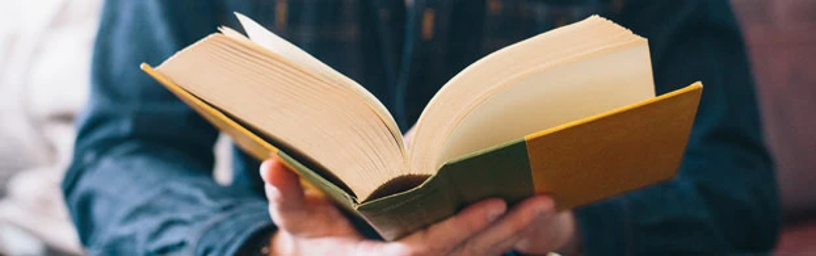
wondering how long the hardcover book at pixel x=465, y=128 is
27.0 cm
What is the depth value of the hardcover book at pixel x=465, y=128?
60.4 cm
